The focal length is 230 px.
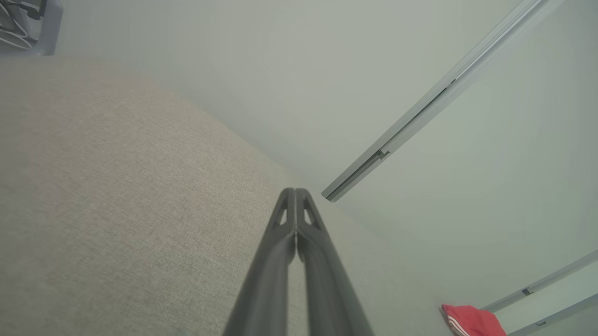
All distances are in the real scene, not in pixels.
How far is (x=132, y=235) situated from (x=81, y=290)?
0.160ft

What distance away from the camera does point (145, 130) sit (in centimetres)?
27.9

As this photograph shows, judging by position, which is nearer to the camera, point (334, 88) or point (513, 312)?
point (334, 88)

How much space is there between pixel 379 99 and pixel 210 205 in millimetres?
560

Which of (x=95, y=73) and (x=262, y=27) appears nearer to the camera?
(x=95, y=73)

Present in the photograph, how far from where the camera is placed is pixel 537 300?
89.7 centimetres

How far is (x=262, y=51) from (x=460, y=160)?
0.680 meters

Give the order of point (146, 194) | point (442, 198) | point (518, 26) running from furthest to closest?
point (442, 198), point (518, 26), point (146, 194)

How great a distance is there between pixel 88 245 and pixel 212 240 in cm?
9.6

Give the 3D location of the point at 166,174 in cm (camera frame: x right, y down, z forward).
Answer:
(-14.3, 1.3, 24.8)

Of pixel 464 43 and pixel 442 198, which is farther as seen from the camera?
pixel 442 198

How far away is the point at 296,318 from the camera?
8.58 inches

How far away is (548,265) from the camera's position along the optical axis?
862 mm

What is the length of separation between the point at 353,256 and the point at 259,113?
0.482m

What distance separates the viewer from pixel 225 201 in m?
0.275

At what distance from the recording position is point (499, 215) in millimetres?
791

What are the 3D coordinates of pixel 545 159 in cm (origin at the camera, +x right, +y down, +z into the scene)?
(77.3, -0.9, 67.7)

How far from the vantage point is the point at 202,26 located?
590 mm

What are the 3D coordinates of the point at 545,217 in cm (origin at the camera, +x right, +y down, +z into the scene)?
(88.2, 19.5, 77.0)

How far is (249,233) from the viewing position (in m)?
0.262

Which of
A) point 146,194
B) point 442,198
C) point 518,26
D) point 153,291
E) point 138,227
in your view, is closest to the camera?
point 153,291

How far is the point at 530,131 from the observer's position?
2.113ft

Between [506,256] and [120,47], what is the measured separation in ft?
4.991
